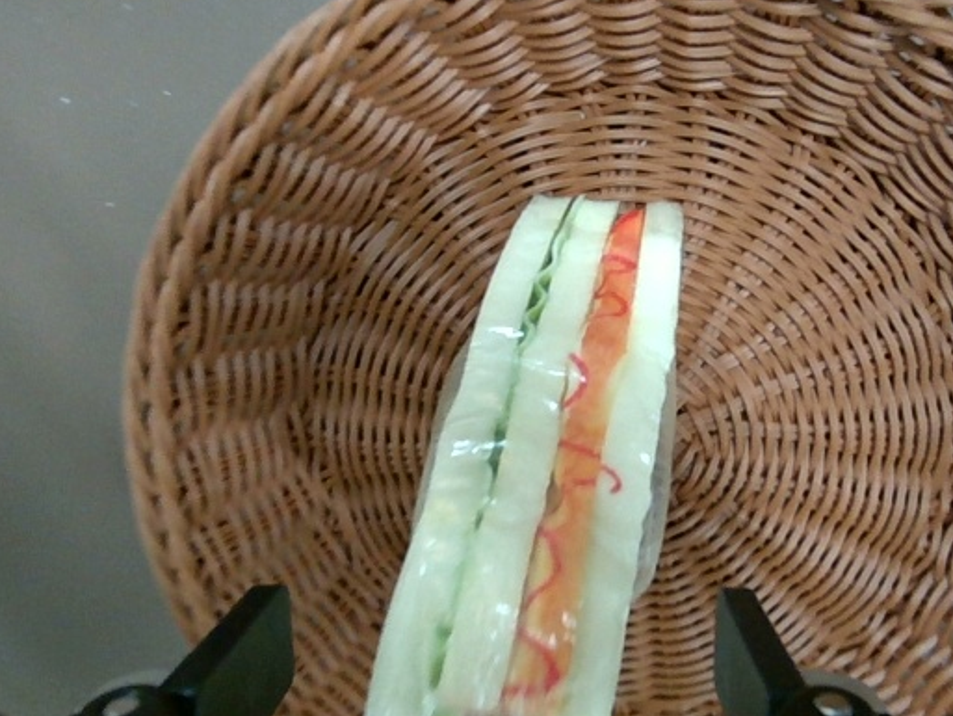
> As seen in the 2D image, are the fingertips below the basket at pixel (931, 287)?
yes
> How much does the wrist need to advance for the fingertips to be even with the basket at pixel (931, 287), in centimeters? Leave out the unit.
7
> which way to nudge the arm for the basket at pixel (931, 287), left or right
right
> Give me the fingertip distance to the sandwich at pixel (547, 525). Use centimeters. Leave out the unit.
2
